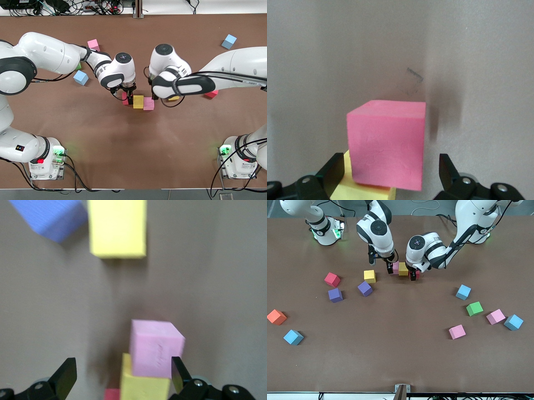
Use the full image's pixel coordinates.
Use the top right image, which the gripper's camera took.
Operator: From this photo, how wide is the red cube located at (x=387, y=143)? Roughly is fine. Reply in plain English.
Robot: 57 millimetres wide.
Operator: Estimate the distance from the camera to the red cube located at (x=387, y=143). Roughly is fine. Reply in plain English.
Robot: It's 118 millimetres away.
